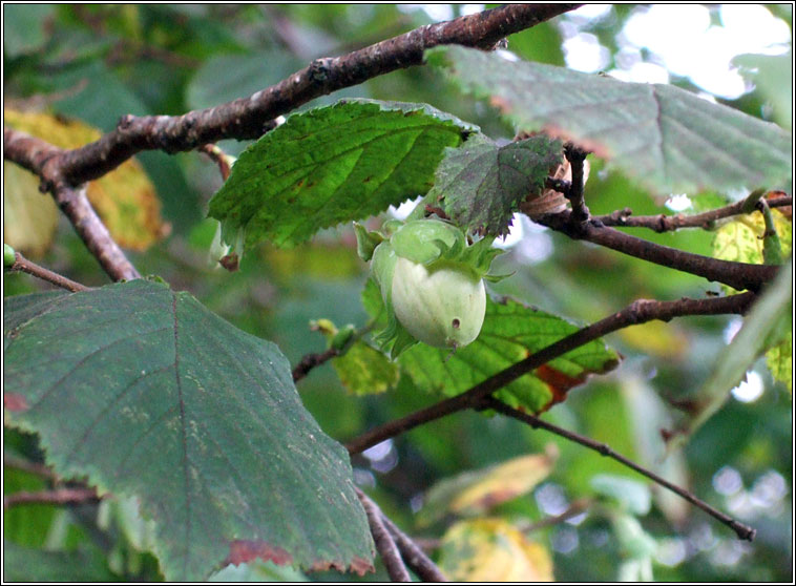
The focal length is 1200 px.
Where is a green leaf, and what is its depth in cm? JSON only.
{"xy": [333, 170], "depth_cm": 22.8}
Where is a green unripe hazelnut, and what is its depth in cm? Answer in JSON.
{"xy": [438, 302], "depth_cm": 19.1}
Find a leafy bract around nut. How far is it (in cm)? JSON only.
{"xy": [428, 283], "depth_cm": 19.1}
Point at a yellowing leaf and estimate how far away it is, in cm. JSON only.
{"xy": [486, 487], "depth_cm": 37.0}
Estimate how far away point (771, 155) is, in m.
0.165
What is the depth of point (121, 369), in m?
0.187
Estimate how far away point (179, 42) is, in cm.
49.9
